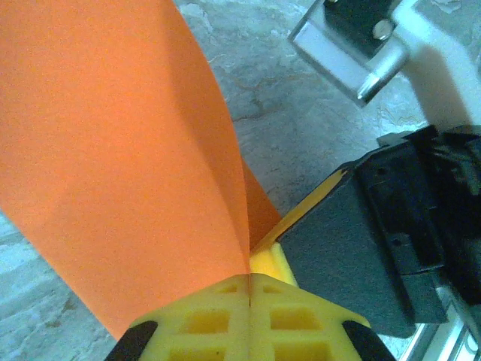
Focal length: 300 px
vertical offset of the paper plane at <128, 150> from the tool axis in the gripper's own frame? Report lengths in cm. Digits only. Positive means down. -2.9
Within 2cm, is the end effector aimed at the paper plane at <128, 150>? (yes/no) no
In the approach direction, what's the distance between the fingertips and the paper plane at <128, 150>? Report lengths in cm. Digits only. 5.1
